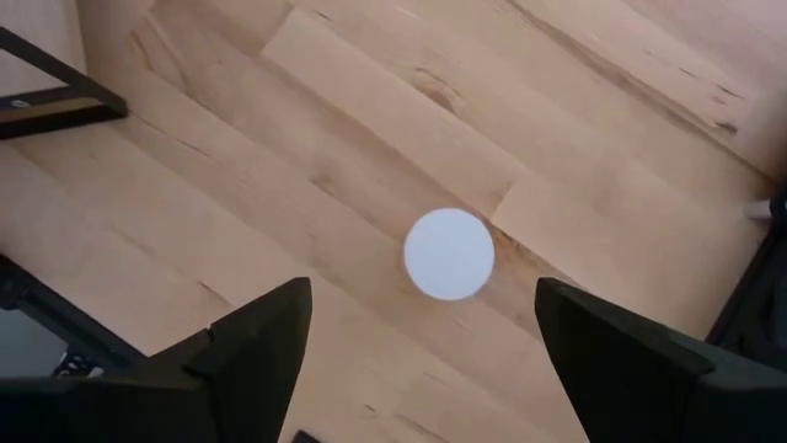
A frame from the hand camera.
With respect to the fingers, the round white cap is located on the right.
